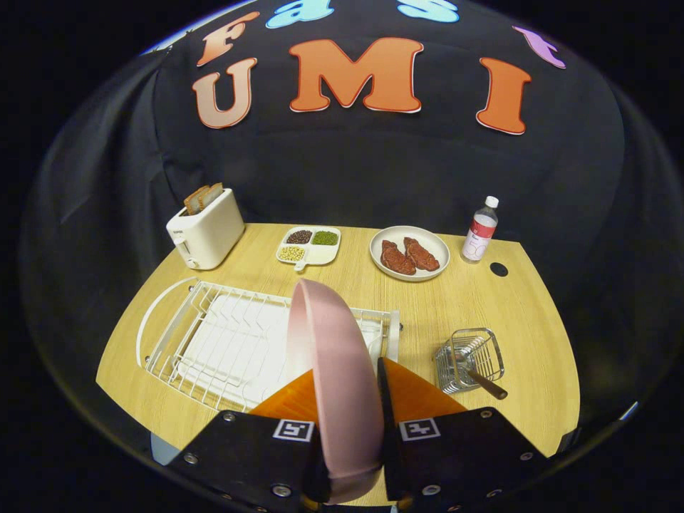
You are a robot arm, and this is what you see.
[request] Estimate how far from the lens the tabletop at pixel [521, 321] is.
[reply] 35.4cm
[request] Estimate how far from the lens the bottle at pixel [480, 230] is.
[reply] 44.0cm
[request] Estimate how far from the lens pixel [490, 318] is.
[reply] 37.3cm
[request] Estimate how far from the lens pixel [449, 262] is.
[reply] 50.8cm
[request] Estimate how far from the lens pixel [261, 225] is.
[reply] 67.8cm
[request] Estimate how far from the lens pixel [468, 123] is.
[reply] 41.9cm
